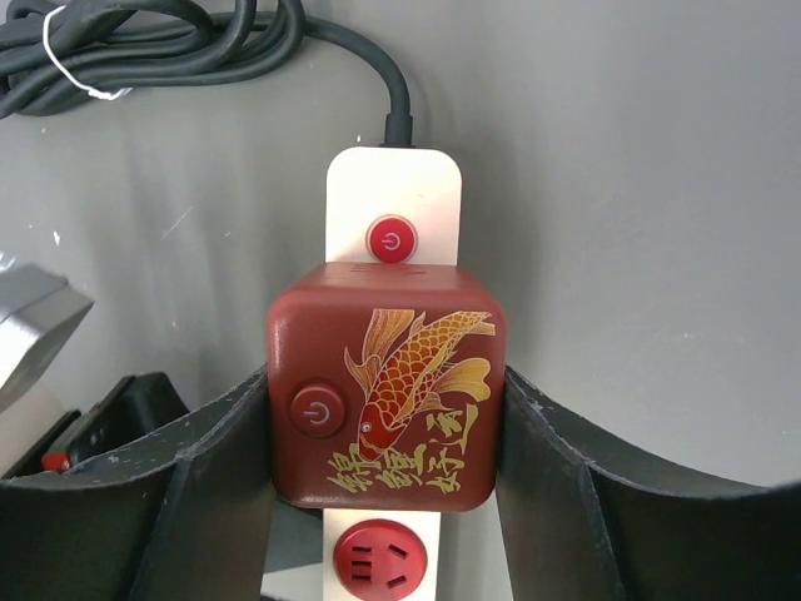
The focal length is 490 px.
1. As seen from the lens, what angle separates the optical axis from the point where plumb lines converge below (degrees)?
18
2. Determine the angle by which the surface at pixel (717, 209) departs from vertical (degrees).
90
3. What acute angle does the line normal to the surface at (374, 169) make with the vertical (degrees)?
14
